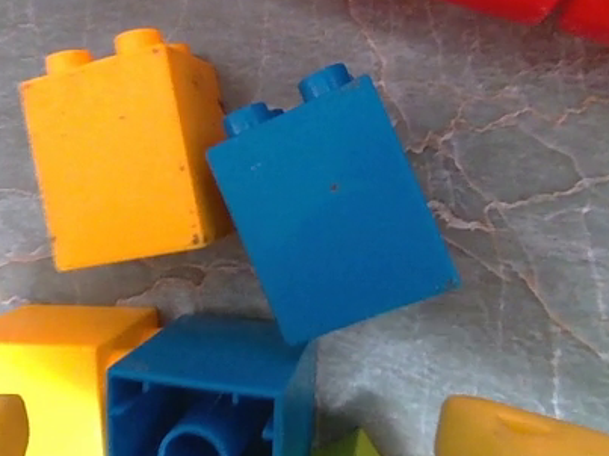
[request] If this photo were printed on thin paper and viewed from the printed side, on which side would the yellow brick at (47,354) be: left or right?
[reply] Left.
[request] Tap the yellow brick at (47,354) on its side nearest the blue lego at (315,177). Does it scoot left or right as the camera sees it?
[reply] Left.
[request] Which way should a wrist camera swing, right or left, to re-center its view from the orange-yellow brick at (124,124) to the blue lego at (315,177)?
[reply] Right.
